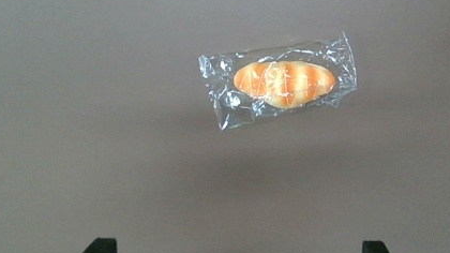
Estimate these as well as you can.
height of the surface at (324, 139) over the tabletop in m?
0.000 m
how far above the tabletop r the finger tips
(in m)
0.409 m
